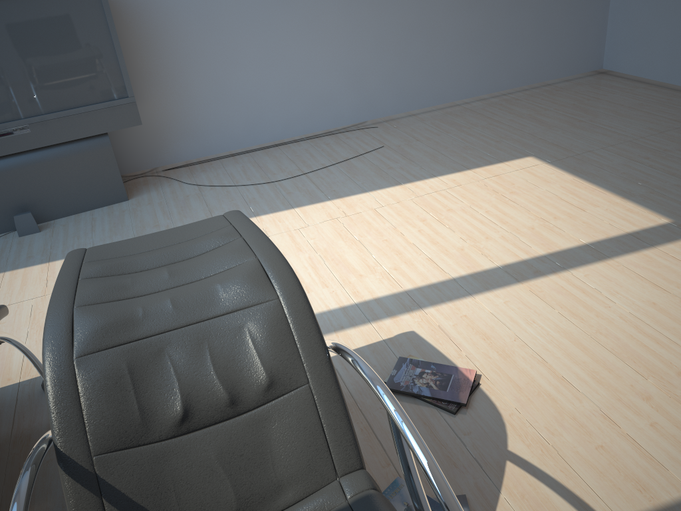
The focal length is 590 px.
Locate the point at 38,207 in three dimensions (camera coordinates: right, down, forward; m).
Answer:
(-2.05, -0.32, 4.00)

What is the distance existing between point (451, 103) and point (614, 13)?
178cm

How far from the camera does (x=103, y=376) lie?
150 cm

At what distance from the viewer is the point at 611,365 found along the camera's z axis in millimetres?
2245

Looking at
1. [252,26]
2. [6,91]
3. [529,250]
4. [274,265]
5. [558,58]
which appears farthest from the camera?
[558,58]

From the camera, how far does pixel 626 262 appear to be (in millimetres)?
2852

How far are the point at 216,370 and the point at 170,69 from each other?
3.45 m

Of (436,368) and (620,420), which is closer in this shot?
(620,420)

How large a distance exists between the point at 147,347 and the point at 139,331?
0.06 meters

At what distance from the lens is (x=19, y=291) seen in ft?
10.7

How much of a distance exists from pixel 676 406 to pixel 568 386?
1.15 ft

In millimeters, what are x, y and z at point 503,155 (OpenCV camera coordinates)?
(1170, -717, 4228)

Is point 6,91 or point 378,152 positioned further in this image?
point 378,152

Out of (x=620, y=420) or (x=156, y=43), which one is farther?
(x=156, y=43)

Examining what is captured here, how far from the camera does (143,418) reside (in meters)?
1.47

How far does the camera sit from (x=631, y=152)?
13.2ft

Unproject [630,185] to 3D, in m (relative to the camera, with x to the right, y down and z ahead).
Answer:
(1.76, -0.43, 3.58)

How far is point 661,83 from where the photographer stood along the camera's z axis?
5249 mm

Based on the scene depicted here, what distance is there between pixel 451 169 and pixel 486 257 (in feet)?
4.04

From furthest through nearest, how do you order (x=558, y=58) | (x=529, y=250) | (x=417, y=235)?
1. (x=558, y=58)
2. (x=417, y=235)
3. (x=529, y=250)

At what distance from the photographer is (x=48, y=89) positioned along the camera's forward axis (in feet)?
12.4

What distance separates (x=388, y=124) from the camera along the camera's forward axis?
5.14 meters

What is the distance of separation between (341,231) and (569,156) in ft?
5.86
